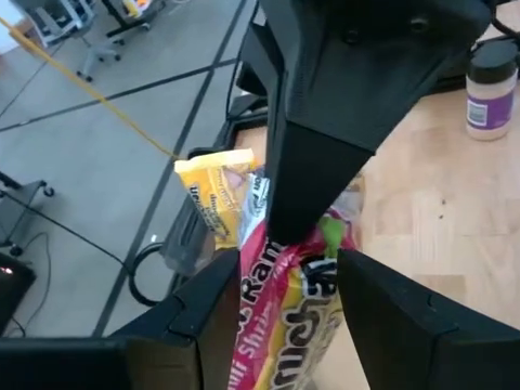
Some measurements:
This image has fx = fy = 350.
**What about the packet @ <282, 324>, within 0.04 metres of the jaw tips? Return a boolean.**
True

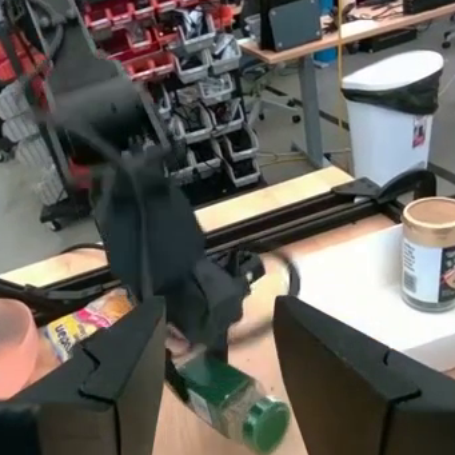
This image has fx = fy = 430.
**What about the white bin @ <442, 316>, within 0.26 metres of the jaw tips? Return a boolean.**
False

